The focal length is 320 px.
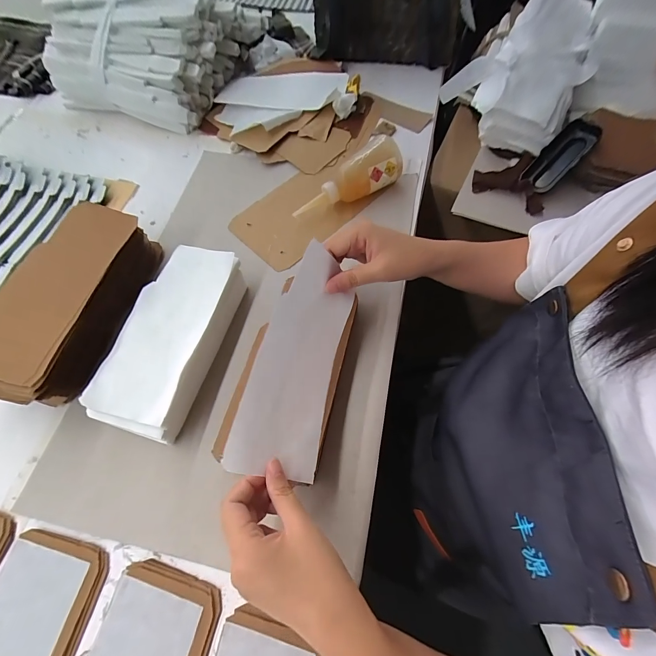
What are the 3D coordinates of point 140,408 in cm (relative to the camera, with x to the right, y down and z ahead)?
(-19.0, 8.2, 32.6)

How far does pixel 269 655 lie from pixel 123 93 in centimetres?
77.8

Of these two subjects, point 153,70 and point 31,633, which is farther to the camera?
point 153,70

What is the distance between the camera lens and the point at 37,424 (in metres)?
0.372

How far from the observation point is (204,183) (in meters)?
0.532

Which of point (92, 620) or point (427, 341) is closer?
point (92, 620)

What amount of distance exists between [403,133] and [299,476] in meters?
0.568

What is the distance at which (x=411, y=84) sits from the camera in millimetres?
677

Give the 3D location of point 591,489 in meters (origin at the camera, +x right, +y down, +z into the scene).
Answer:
(0.174, 0.107, 0.212)

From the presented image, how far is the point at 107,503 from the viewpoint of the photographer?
1.126 feet

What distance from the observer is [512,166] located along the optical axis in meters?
0.535

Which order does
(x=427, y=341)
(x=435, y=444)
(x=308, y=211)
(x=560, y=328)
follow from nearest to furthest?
(x=560, y=328) < (x=435, y=444) < (x=308, y=211) < (x=427, y=341)

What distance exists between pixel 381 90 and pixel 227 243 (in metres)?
0.490

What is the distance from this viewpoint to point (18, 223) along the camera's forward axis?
494 mm

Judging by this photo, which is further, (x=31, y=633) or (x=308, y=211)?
(x=308, y=211)

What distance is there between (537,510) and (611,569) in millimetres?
51

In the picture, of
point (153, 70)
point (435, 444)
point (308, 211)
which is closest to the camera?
point (435, 444)

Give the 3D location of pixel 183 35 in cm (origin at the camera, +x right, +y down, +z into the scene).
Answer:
(-23.0, -46.7, 51.3)

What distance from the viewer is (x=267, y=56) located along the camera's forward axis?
660 millimetres

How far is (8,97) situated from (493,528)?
104.4 centimetres

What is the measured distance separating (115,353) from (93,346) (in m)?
0.040

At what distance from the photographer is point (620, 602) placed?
0.177 m

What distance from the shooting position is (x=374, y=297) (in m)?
0.397
